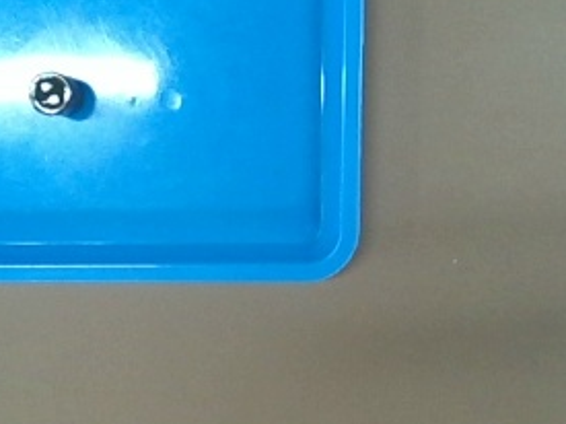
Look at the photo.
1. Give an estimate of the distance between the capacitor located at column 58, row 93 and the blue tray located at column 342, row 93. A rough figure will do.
199 mm
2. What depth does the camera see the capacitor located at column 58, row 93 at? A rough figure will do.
549 mm
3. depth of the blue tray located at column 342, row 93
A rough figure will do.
578 mm
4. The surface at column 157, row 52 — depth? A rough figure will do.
591 mm
